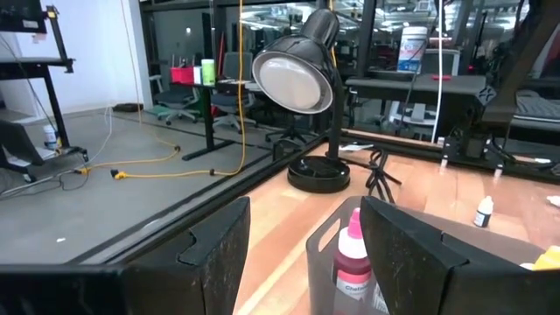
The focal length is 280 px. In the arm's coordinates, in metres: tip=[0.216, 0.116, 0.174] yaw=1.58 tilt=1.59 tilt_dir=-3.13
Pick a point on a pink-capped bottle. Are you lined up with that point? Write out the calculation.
Pink-capped bottle: pixel (352, 254)
Where the gripper would land if lowered straight down: below the image
Gap right in the image ≈ 0.052 m
Gap up in the image ≈ 0.104 m
Image right, in the arm's axes = (cos(yaw), sin(yaw)) = (cos(1.58), sin(1.58)) = (-0.009, 1.000)
Image up, in the arm's axes = (-sin(yaw), cos(yaw)) = (-1.000, -0.009)
Move = gap right · image right + gap up · image up = 0.052 · (-0.009, 1.000) + 0.104 · (-1.000, -0.009) = (-0.104, 0.051) m
Target = tip + move = (0.216, 0.116) + (-0.104, 0.051) = (0.112, 0.167) m
Distance to move = √((-0.104)² + 0.051²) = 0.116 m
Lined up (within 0.02 m)? 0.116 ≥ 0.02, so no
